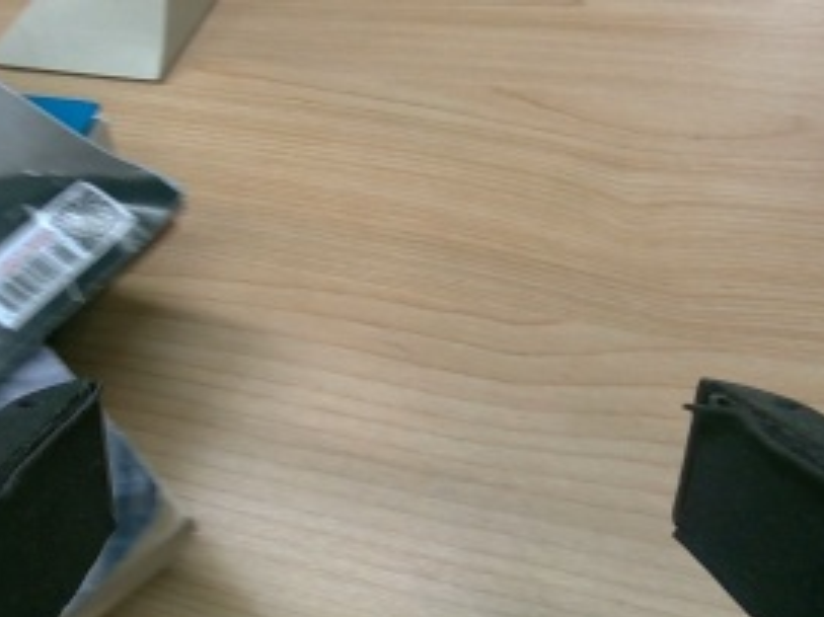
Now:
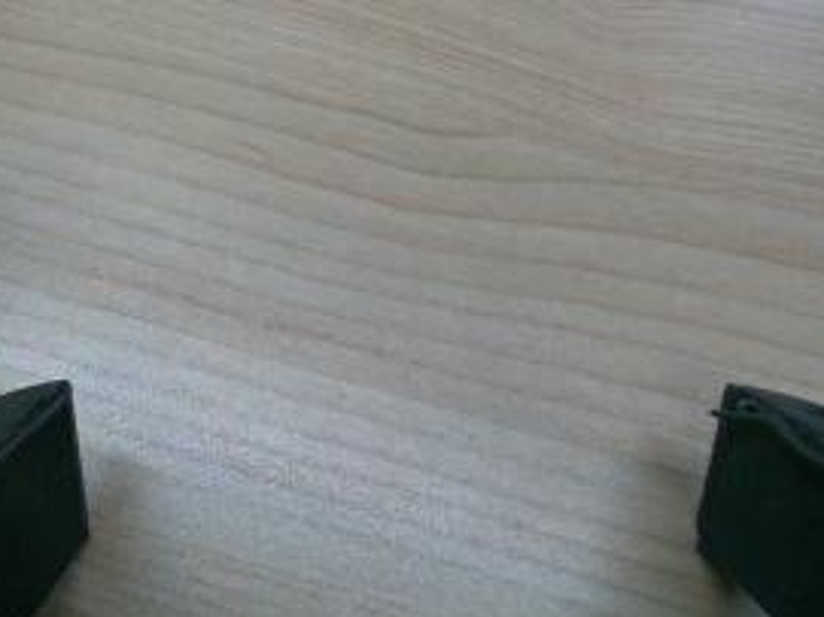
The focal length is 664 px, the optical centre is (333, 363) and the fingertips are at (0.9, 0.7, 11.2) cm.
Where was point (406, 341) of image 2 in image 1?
[526, 478]
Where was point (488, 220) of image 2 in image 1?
[569, 385]
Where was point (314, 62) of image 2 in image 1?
[427, 278]
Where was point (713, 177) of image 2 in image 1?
[725, 339]
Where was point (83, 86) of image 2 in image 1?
[269, 310]
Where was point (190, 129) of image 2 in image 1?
[350, 336]
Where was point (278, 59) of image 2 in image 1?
[401, 278]
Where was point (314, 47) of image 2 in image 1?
[426, 266]
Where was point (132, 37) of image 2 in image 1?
[298, 271]
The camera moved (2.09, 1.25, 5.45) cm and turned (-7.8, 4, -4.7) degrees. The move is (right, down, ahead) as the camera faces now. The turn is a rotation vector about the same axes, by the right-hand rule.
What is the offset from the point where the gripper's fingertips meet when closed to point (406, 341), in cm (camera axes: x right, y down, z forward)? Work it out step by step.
In image 1: (526, 478)
Lens distortion: small
Corrected for the turn = (526, 478) rotated by (7.8, -4, 4.7) degrees = (468, 398)
Shift in x = 468 − 406 = 62 px
Pixels from centre = 468 − 333 = 135 px
Depth = (focal length × move right − pixels from centre × move ahead) ÷ shift = (664 × 2.09 − 135 × 5.45) ÷ 62 = (1387.76 − 735.75) ÷ 62 = 652.01 ÷ 62 = 10.5 cm
Right of the camera = (x − centre x) × depth ÷ focal length = (406 − 333) × 10.5 ÷ 664 = 1.2 cm
Down from the camera = (y − centre y) × depth ÷ focal length = (341 − 363) × 10.5 ÷ 664 = -0.3 cm
From the fingertips = (right, down, depth) − fingertips = (1.2, -0.3, 10.5) − (0.9, 0.7, 11.2) = (0.3, -1.0, -0.7) cm
Between the fingers? maybe
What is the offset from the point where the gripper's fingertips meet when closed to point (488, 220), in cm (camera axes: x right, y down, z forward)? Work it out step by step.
In image 1: (569, 385)
Lens distortion: small
Corrected for the turn = (569, 385) rotated by (7.8, -4, 4.7) degrees = (520, 312)
Shift in y = 312 − 220 = 92 px
Pixels from centre = 312 − 363 = -51 px
Depth = (focal length × move down − pixels from centre × move ahead) ÷ shift = (664 × 1.25 − (-51) × 5.45) ÷ 92 = (830 − (-277.95)) ÷ 92 = 1107.95 ÷ 92 = 12.0 cm
Right of the camera = (x − centre x) × depth ÷ focal length = (488 − 333) × 12.0 ÷ 664 = 2.8 cm
Down from the camera = (y − centre y) × depth ÷ focal length = (220 − 363) × 12.0 ÷ 664 = -2.6 cm
From the fingertips = (right, down, depth) − fingertips = (2.8, -2.6, 12.0) − (0.9, 0.7, 11.2) = (1.9, -3.3, 0.8) cm
Between the fingers? no
